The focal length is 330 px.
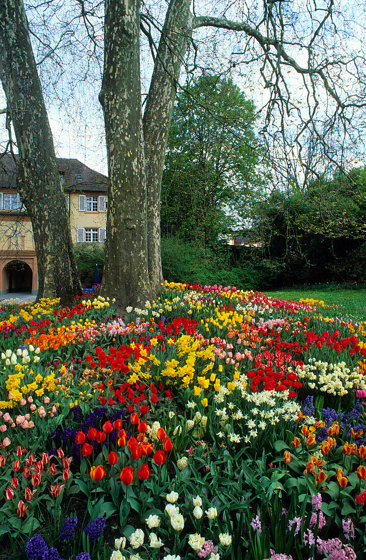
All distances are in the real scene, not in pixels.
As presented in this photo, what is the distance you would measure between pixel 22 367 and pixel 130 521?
1403mm

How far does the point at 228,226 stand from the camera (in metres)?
17.9

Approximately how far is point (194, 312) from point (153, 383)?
6.90 ft

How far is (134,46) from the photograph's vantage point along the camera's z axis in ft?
15.8

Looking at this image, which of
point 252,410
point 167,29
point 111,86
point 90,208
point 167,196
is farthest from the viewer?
point 90,208

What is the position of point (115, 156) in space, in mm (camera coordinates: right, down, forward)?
(-980, -1807, 4805)

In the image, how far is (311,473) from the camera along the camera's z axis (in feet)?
5.08

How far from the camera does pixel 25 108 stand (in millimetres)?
5250

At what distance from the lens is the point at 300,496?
4.67 ft

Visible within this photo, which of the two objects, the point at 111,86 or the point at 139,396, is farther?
the point at 111,86

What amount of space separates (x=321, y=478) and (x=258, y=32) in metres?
9.13

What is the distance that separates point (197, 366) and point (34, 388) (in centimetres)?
121

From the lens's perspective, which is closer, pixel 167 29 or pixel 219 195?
pixel 167 29

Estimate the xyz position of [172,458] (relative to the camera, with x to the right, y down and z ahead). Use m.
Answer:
(-0.06, 1.01, 1.86)

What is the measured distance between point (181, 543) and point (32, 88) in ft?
20.5

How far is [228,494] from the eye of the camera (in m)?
1.44

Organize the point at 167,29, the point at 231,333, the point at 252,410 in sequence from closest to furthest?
the point at 252,410 → the point at 231,333 → the point at 167,29

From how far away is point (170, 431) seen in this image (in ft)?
6.22

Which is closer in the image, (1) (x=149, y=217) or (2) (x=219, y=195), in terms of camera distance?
(1) (x=149, y=217)

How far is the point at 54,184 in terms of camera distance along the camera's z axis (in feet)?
17.9

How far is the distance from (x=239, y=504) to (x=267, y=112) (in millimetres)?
6746

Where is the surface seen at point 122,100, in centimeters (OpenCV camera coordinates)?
(-89, -264, 482)

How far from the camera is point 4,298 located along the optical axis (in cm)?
2717
